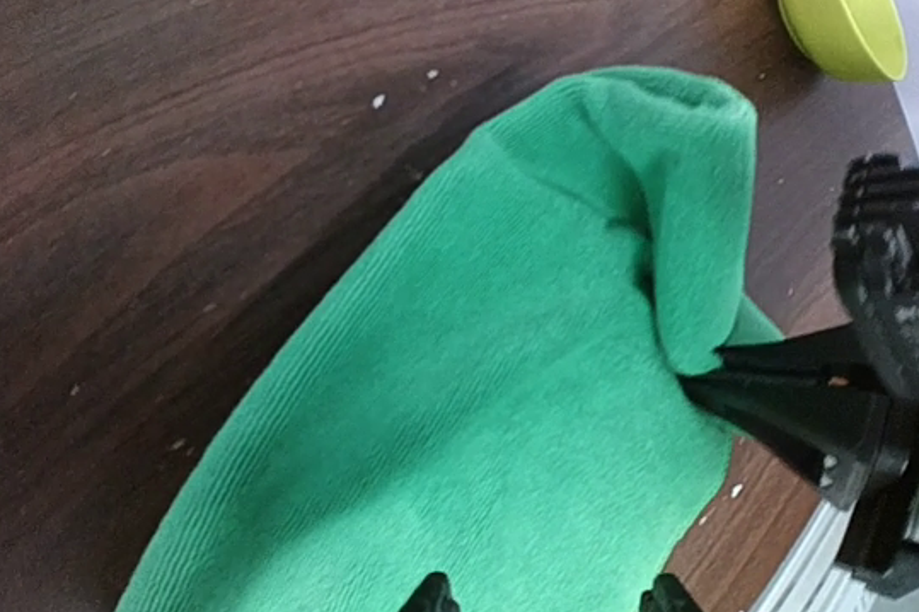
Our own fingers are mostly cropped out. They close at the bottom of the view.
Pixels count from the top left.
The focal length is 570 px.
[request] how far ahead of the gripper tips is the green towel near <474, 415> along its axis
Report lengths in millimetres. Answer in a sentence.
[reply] Only counting the approach direction, the green towel near <474, 415> is forward of the fingertip plane by 68 mm.
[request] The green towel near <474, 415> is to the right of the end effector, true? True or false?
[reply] false
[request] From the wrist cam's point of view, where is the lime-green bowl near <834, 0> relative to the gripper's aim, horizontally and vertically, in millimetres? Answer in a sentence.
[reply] Aligning the claw with the lime-green bowl near <834, 0> in the tool frame takes 154 mm to the right and 132 mm up.
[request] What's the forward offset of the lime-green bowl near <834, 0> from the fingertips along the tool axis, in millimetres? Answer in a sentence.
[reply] The lime-green bowl near <834, 0> lies ahead of the gripper tips, along the gripper axis, by 239 mm.
